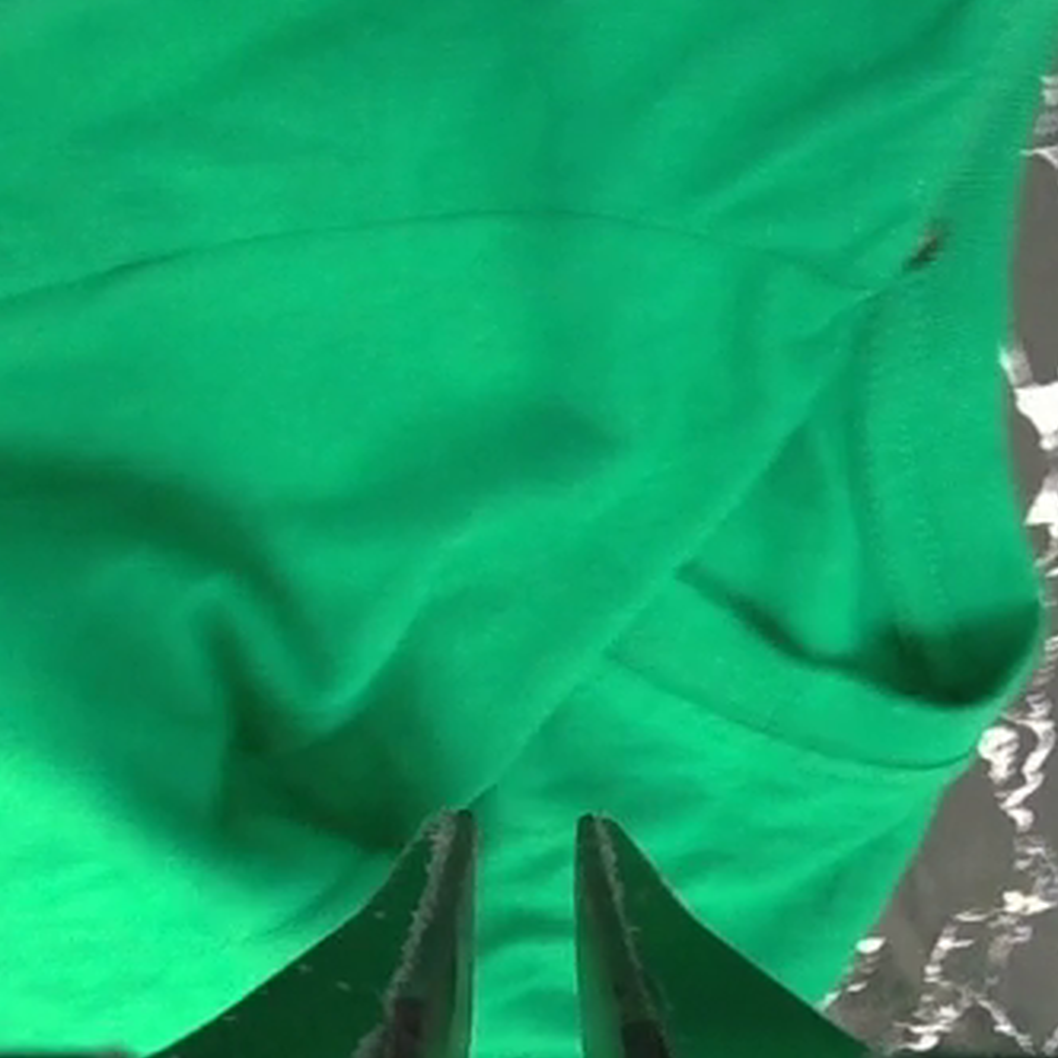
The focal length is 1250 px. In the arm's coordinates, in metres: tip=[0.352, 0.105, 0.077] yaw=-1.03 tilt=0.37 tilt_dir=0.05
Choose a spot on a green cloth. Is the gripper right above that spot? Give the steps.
Green cloth: at (164, 399)
Going straight down, the gripper lands at: (456, 609)
Error right in the image ~ -0.039 m
Error up in the image ~ 0.038 m
Image right, in the arm's axes = (cos(yaw), sin(yaw)) = (cos(-1.03), sin(-1.03)) = (0.515, -0.857)
Image up, in the arm's axes = (-sin(yaw), cos(yaw)) = (0.857, 0.515)
Move = error right * image right + error up * image up = -0.039 * (0.515, -0.857) + 0.038 * (0.857, 0.515) = (0.012, 0.053) m
New position = tip + move = (0.352, 0.105) + (0.012, 0.053) = (0.364, 0.158) m
Distance to move = sqrt(0.012**2 + 0.053**2) = 0.054 m
Lined up (within 0.02 m)? 0.054 >= 0.02, so no
